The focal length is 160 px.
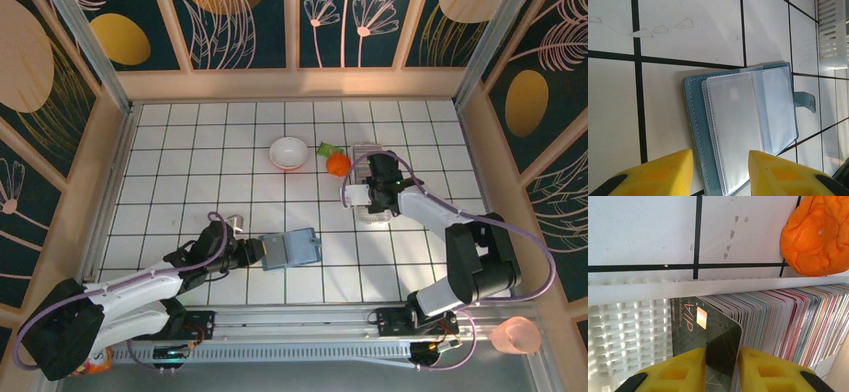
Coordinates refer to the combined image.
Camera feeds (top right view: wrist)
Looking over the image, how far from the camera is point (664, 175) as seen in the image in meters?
0.07

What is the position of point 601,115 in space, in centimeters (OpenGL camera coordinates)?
(-6.2, -0.9, -8.6)

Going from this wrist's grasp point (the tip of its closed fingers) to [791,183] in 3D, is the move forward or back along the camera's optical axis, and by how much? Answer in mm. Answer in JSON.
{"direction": "back", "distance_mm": 35}

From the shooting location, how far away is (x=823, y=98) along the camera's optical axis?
0.30 m

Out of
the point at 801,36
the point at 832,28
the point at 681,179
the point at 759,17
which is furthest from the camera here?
the point at 832,28

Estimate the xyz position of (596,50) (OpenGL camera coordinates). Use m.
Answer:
(-0.065, 0.026, -0.085)

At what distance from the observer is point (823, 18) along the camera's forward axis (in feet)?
0.94

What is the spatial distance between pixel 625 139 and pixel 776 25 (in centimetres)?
20.3

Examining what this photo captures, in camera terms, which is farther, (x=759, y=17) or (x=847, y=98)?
(x=847, y=98)

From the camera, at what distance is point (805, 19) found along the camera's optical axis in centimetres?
25.9

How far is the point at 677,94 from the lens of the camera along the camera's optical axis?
114 millimetres

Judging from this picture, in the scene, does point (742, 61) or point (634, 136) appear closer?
point (634, 136)

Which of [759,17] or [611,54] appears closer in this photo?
[611,54]

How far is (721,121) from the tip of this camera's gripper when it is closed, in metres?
0.04

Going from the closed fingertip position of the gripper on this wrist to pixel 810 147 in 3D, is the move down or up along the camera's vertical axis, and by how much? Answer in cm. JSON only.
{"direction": "down", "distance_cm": 4.3}

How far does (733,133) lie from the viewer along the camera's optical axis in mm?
132

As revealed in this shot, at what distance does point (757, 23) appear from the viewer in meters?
0.18

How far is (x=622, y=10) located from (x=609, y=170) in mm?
91

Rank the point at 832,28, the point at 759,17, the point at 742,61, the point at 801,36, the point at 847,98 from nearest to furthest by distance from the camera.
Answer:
the point at 742,61
the point at 759,17
the point at 801,36
the point at 832,28
the point at 847,98

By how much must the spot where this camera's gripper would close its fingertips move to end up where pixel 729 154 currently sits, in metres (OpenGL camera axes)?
(0.008, -0.010, -0.035)

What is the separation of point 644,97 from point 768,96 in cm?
12.2

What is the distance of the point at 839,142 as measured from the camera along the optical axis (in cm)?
35.9

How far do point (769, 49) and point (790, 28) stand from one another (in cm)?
6.7

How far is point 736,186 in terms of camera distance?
0.13 meters

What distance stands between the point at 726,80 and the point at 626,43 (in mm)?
74

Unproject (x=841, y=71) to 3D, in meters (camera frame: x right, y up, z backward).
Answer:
(0.300, 0.067, -0.386)

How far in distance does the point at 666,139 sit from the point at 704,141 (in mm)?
27
